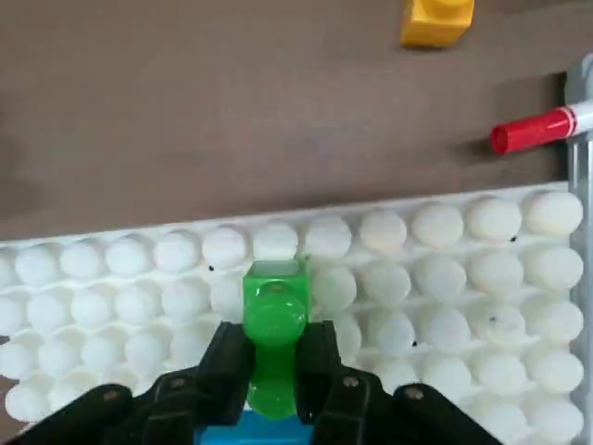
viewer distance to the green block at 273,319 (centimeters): 13.0
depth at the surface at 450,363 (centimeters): 21.5
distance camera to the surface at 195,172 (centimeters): 24.7
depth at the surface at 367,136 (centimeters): 23.4
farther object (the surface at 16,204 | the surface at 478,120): surface at 16,204
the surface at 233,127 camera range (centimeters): 24.0
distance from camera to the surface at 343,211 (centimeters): 21.6
